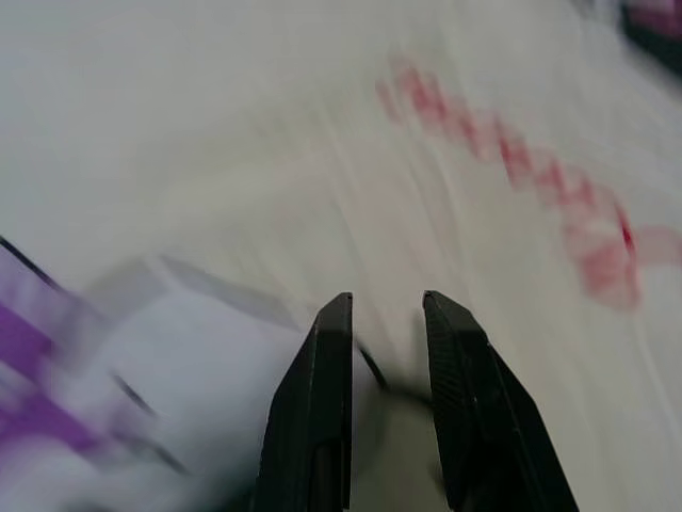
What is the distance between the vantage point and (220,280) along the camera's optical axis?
126 millimetres

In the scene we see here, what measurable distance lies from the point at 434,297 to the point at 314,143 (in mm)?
87

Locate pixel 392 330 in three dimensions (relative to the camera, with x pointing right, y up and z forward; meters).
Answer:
(0.017, -0.025, 0.136)

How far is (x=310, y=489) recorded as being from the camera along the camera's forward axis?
0.062 metres

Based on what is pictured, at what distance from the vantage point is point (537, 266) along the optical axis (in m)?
0.159

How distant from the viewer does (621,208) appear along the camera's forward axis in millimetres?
169

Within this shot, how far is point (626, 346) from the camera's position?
14.5cm

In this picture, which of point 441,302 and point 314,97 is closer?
point 441,302

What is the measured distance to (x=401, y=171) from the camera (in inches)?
6.57

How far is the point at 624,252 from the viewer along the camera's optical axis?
0.522 ft

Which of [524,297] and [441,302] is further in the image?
[524,297]

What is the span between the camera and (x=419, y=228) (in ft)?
0.517

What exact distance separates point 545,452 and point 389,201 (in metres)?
0.109

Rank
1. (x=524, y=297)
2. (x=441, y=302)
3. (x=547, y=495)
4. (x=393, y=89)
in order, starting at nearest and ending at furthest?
1. (x=547, y=495)
2. (x=441, y=302)
3. (x=524, y=297)
4. (x=393, y=89)

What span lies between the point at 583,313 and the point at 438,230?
0.058 metres

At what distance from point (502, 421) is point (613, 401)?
0.096m

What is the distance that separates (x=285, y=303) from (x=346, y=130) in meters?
0.076

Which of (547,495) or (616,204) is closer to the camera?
(547,495)

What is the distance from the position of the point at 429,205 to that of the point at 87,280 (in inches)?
4.51

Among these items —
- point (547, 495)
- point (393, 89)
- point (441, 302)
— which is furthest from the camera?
point (393, 89)

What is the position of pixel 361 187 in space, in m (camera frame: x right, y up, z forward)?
(0.008, 0.024, 0.160)

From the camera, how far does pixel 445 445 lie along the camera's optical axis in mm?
83

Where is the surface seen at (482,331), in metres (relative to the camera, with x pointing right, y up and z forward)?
(0.028, -0.016, 0.084)
